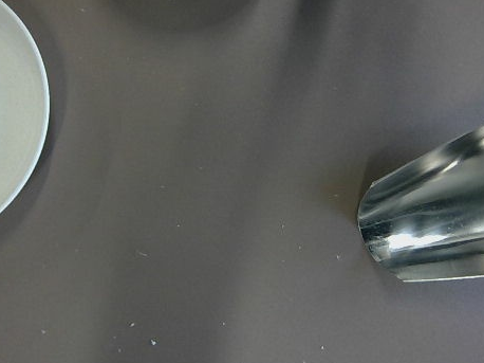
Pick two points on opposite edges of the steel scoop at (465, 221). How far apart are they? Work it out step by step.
True size: about 9.7 cm
Endpoints: (458, 136), (470, 278)
Size in the image = sqrt((470 - 458)^2 + (278 - 136)^2) = 143 px
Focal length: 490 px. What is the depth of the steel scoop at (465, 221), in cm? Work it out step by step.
Distance from the camera = focal length * true size / size in the image = 490 * 9.7 / 143 = 33.2 cm
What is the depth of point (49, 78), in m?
0.368
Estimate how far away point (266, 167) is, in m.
0.355
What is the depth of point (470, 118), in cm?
35.2
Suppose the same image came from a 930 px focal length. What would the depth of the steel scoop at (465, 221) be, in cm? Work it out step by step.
Distance from the camera = focal length * true size / size in the image = 930 * 9.7 / 143 = 63.1 cm
